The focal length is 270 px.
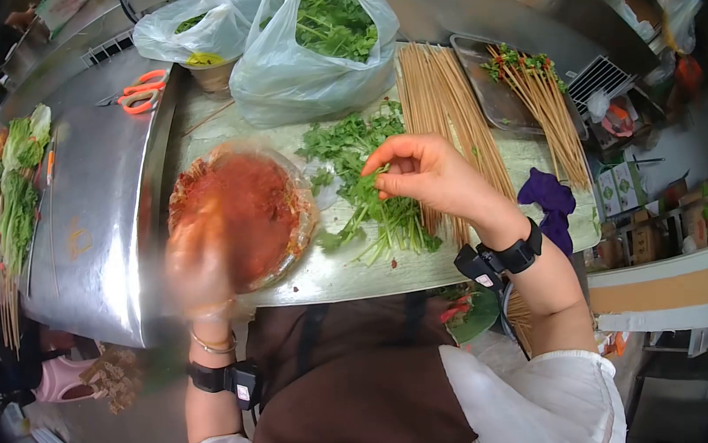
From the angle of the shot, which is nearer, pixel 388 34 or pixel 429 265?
pixel 388 34

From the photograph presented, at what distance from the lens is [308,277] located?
39.0 cm

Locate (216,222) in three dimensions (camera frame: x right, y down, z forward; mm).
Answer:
(-135, 2, 239)

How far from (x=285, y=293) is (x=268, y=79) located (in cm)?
31.2

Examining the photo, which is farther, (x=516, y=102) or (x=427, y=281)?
(x=516, y=102)

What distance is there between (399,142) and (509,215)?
5.03 inches

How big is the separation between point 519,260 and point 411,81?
40.7cm

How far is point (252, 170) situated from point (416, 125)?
11.63 inches

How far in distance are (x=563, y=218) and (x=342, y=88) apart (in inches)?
19.55

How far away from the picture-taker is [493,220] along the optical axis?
226mm

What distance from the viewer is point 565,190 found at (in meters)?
0.456

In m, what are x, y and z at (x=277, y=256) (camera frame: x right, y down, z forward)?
(-0.103, 0.047, 0.347)

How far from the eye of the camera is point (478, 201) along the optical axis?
22.6 cm

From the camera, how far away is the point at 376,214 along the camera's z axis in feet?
1.380

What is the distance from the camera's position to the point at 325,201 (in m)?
0.410

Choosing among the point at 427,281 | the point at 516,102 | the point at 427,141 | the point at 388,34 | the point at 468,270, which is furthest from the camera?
the point at 516,102

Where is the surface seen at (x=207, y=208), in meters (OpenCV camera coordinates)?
(-0.144, -0.013, 0.237)

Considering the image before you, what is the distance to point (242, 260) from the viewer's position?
31.8 cm

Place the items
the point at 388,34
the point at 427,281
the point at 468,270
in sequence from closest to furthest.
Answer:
the point at 468,270, the point at 388,34, the point at 427,281

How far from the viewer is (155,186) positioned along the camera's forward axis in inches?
12.70

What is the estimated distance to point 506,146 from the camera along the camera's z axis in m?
0.489

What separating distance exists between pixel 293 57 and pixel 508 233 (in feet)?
1.106
